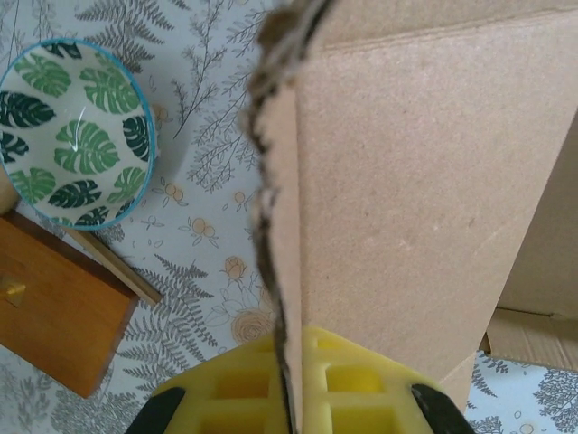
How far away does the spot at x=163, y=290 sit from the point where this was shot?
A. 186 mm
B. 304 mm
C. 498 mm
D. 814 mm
B
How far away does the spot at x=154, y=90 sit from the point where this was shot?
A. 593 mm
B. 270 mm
B
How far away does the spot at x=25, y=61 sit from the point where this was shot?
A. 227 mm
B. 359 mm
A
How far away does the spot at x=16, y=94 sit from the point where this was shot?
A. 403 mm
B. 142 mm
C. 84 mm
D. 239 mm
D
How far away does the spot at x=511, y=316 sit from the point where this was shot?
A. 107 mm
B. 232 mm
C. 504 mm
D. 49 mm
B
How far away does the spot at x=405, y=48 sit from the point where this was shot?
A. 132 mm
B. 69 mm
B
